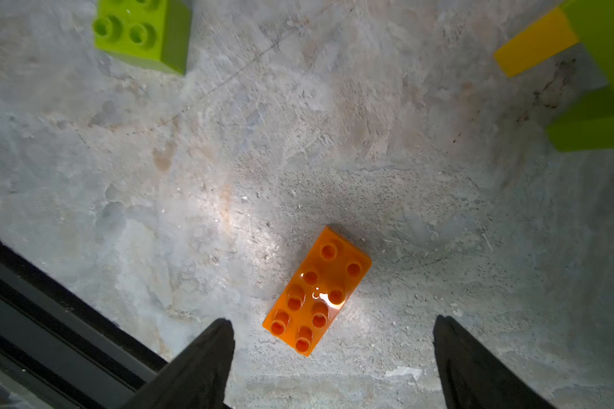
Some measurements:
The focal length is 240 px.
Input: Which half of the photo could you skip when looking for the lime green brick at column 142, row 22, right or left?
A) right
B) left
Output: A
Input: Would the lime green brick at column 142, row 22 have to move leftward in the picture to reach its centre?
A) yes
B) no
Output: B
